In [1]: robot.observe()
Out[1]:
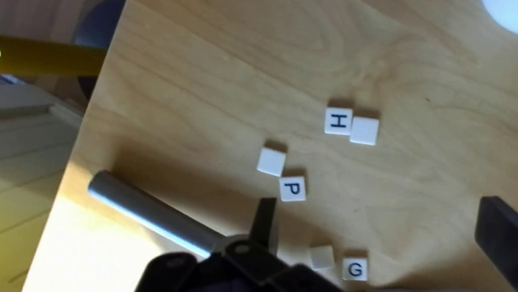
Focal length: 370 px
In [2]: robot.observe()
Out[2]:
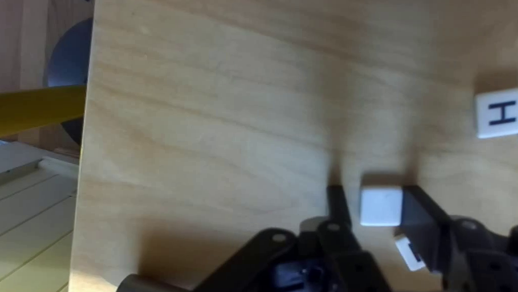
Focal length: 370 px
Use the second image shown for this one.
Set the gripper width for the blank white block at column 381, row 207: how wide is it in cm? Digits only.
1.8
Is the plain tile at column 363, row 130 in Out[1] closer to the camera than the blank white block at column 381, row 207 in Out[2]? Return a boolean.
False
